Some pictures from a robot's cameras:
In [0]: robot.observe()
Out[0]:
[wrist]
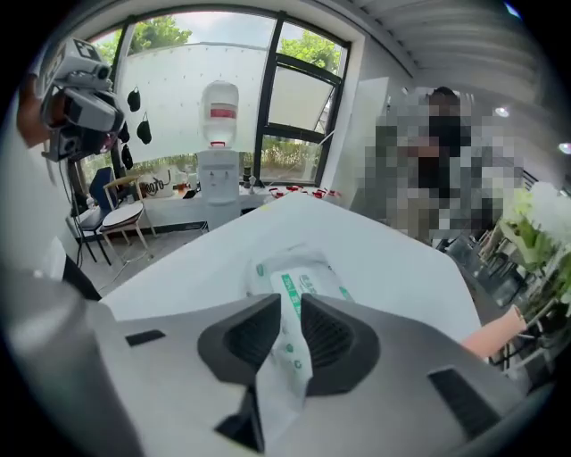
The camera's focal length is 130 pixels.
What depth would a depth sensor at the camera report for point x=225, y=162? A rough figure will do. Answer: It's 0.9m away.
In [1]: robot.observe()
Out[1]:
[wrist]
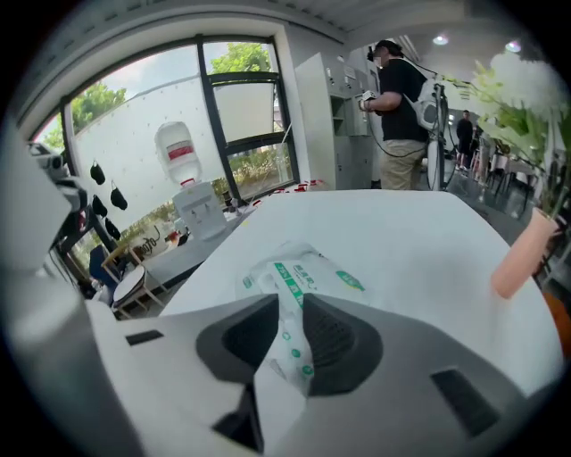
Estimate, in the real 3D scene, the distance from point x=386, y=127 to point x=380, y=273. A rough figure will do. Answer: ~1.1m
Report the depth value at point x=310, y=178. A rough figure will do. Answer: Estimated at 1.7m.
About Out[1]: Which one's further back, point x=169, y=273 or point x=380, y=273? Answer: That would be point x=169, y=273.
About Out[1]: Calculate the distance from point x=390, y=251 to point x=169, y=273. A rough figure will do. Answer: approx 1.8m
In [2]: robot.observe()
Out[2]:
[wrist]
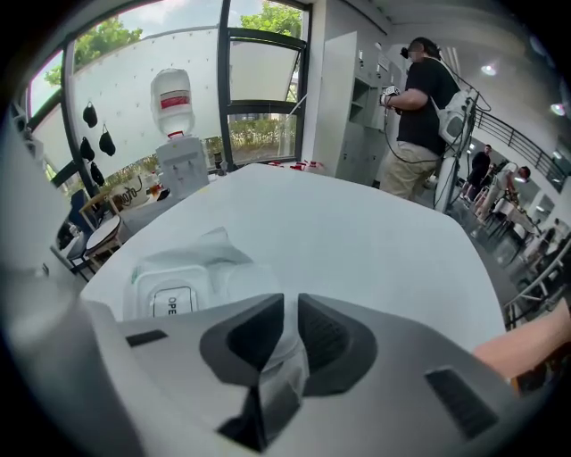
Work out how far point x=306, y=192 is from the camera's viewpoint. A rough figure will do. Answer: It's 0.3m away.
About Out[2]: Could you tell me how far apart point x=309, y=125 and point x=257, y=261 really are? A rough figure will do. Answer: Around 1.8m.
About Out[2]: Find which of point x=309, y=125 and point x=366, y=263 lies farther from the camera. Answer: Point x=309, y=125, it's more distant.
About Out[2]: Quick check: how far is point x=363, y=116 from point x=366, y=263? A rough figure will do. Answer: ~1.5m
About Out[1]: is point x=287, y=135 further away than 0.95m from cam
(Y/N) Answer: Y
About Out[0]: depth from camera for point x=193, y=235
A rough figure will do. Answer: The camera is 1.3m from point x=193, y=235.
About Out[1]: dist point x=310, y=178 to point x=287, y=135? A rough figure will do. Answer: Just about 0.7m.
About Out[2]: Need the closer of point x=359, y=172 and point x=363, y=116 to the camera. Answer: Closer: point x=363, y=116
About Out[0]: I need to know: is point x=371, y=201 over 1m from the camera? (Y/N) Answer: Y
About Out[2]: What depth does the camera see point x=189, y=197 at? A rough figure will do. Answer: Maybe 0.3m.
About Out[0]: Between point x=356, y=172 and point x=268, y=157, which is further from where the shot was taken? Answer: The farther one is point x=268, y=157.
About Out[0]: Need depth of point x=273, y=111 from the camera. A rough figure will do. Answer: Roughly 1.2m.
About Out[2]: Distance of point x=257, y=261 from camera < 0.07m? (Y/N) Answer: N
